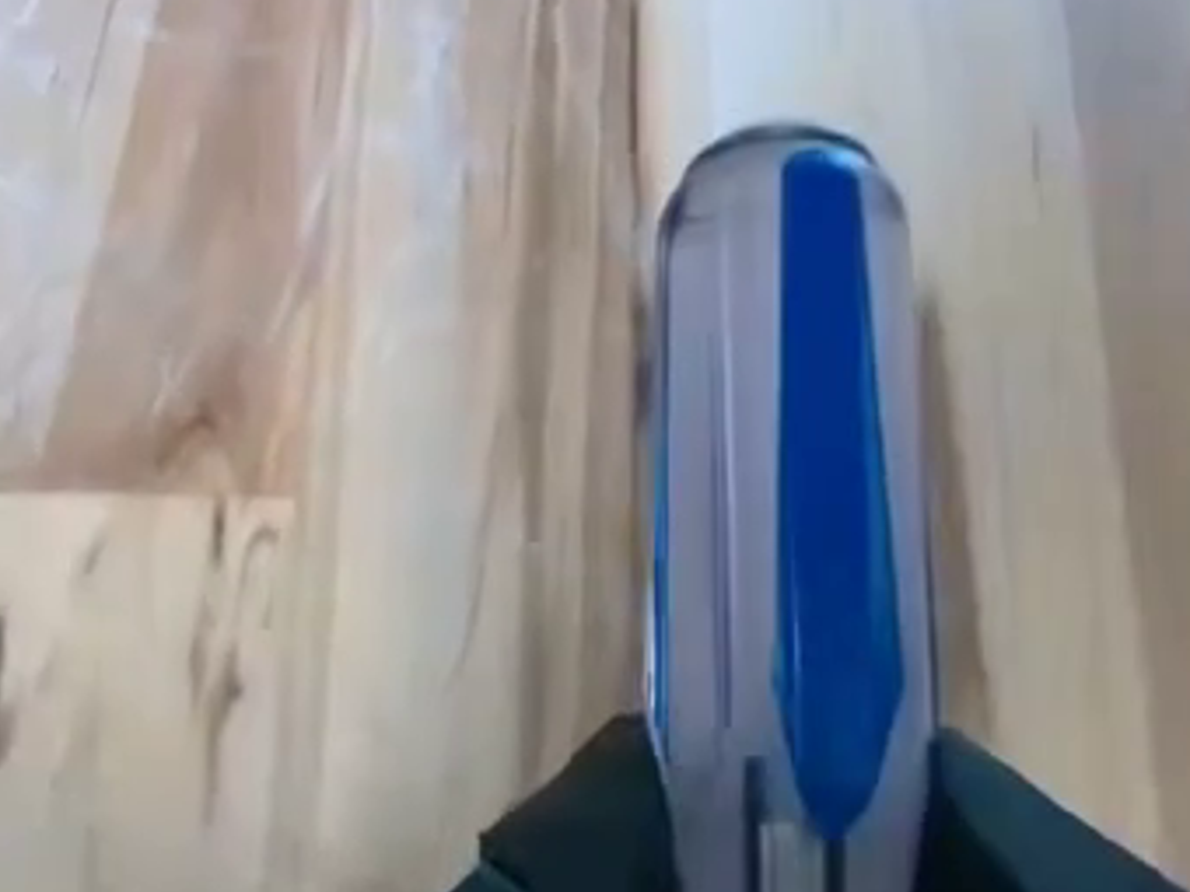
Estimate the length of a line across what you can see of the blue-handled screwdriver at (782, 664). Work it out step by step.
Physical size ≈ 2.3 cm
Endpoints: (648, 666), (931, 662)
Size in the image = sqrt((931 - 648)^2 + (666 - 662)^2) = 283 px
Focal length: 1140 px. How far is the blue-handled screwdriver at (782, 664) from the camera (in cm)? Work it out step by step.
Depth = focal length * physical size / size in the image = 1140 * 2.3 / 283 = 9.3 cm
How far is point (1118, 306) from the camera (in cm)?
12.7
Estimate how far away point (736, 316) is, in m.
0.10
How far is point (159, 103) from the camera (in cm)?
13.1
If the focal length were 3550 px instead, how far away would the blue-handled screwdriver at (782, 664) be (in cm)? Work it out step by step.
Depth = focal length * physical size / size in the image = 3550 * 2.3 / 283 = 28.9 cm
